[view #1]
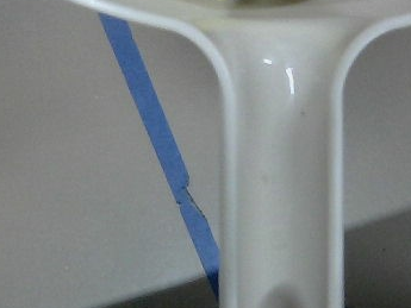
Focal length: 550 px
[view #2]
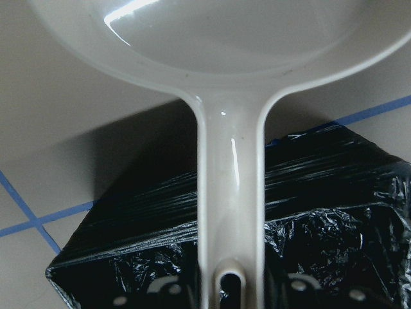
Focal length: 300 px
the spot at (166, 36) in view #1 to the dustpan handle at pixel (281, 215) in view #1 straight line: 11.0 centimetres
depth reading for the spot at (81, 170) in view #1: 24.5 centimetres
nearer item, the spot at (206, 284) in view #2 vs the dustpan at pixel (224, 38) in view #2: the spot at (206, 284) in view #2
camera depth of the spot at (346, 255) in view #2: 26.1 centimetres
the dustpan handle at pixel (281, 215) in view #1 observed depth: 14.2 centimetres
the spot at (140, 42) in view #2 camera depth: 19.7 centimetres
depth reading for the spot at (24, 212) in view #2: 35.3 centimetres
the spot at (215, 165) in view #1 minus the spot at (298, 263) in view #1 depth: 9.7 centimetres
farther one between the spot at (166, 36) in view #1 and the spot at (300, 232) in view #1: the spot at (166, 36) in view #1
